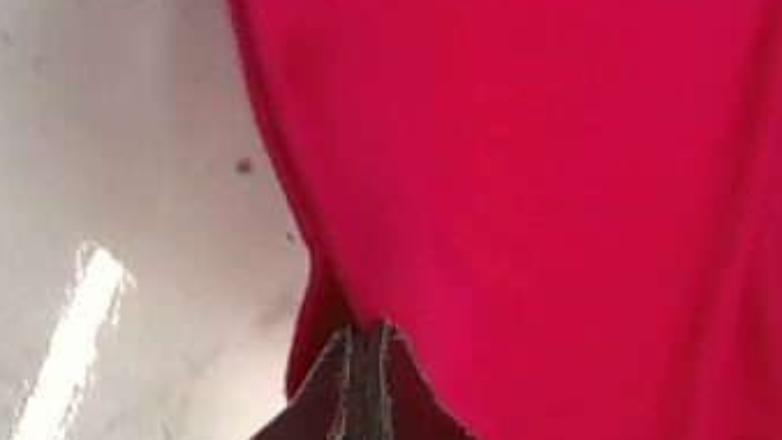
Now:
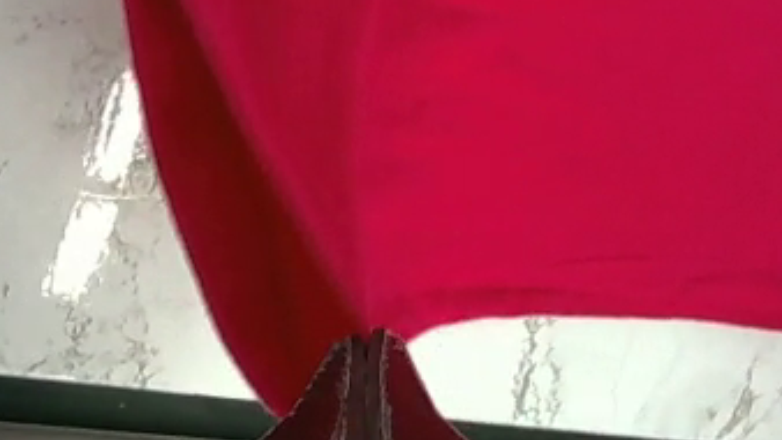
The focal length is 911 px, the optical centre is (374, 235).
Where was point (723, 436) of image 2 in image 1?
out of view
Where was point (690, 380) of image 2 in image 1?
out of view
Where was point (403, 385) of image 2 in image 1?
on the gripper
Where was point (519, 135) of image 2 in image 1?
out of view
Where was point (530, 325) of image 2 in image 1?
out of view
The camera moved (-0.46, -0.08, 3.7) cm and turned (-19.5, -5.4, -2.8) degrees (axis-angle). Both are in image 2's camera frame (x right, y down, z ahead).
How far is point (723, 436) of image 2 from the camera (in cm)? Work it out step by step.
In image 1: out of view, so can't triangulate
Estimated depth ≈ 45.2 cm
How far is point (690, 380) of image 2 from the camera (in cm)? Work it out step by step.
In image 1: out of view, so can't triangulate
Estimated depth ≈ 41.5 cm
